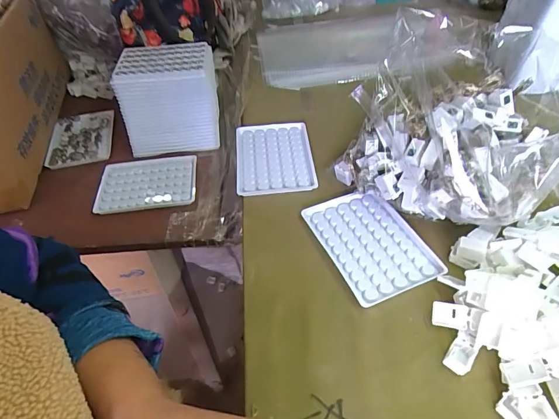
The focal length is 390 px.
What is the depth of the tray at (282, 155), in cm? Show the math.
Edge pixels: (236, 160), (313, 160)
Real span ≈ 9.8 cm
Span in the image = 313 − 236 = 77 px
Depth = focal length × real span ÷ span in the image = 390 × 9.8 ÷ 77 = 49.6 cm
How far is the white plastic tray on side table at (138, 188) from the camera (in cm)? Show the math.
Edge pixels: (97, 190), (195, 179)
Real span ≈ 13.5 cm
Span in the image = √((195 − 97)² + (190 − 179)²) = 99 px
Depth = focal length × real span ÷ span in the image = 390 × 13.5 ÷ 99 = 53.2 cm
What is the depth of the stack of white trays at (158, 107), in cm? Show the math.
Edge pixels: (163, 45), (163, 154)
Real span ≈ 15.9 cm
Span in the image = 154 − 45 = 109 px
Depth = focal length × real span ÷ span in the image = 390 × 15.9 ÷ 109 = 56.9 cm
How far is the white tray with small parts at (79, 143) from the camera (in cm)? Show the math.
Edge pixels: (44, 165), (113, 110)
Real span ≈ 13.8 cm
Span in the image = √((113 − 44)² + (165 − 110)²) = 88 px
Depth = focal length × real span ÷ span in the image = 390 × 13.8 ÷ 88 = 61.2 cm
